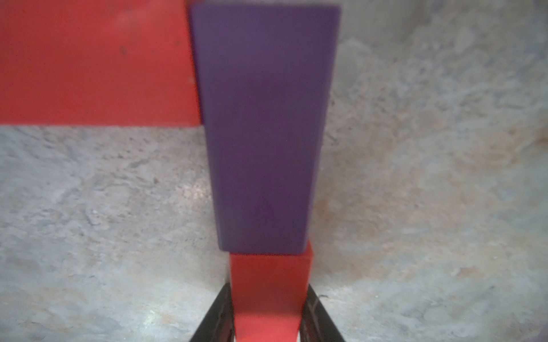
As shown by the wrist cam, the gripper reaches the red block at pixel (x=269, y=279) in aim by moving up.
